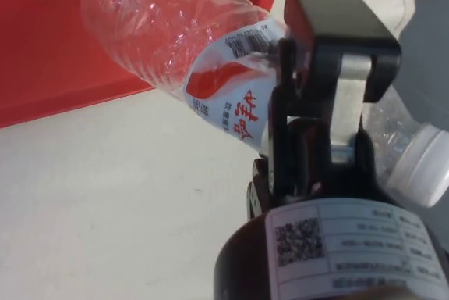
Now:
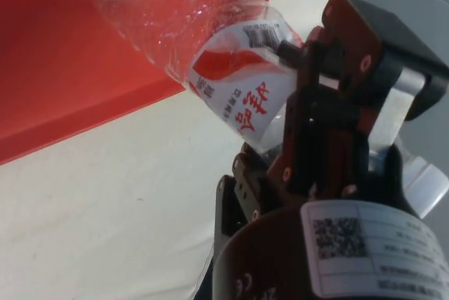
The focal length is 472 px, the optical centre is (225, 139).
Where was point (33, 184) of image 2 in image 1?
[74, 161]
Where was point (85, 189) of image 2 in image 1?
[130, 176]
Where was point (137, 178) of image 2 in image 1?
[188, 175]
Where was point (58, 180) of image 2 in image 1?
[99, 161]
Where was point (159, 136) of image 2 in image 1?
[202, 134]
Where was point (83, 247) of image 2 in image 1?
[144, 237]
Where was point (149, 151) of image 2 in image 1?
[194, 148]
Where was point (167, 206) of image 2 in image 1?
[235, 214]
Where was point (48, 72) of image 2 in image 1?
[63, 56]
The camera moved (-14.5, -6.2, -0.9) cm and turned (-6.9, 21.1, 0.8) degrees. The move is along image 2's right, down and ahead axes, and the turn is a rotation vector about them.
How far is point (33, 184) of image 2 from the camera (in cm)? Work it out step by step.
Same point in image 1: (74, 161)
Lens distortion: small
Without the rotation = (74, 161) rotated by (6.9, -21.1, -0.8) degrees = (-156, 106)
Shift in x = -156 − 33 = -189 px
Pixels from centre = -156 − 225 = -381 px
Depth = (focal length × move right − pixels from centre × move ahead) / shift = (472 × (-14.5) − (-381) × (-0.9)) / (-189) = (-6844 − 342.9) / (-189) = -7186.9 / (-189) = 38.0 cm
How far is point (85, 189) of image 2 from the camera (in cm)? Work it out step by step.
Same point in image 1: (130, 176)
Lens distortion: small
Without the rotation = (130, 176) rotated by (6.9, -21.1, -0.8) degrees = (-75, 123)
Shift in x = -75 − 85 = -160 px
Pixels from centre = -75 − 225 = -300 px
Depth = (focal length × move right − pixels from centre × move ahead) / shift = (472 × (-14.5) − (-300) × (-0.9)) / (-160) = (-6844 − 270) / (-160) = -7114 / (-160) = 44.5 cm
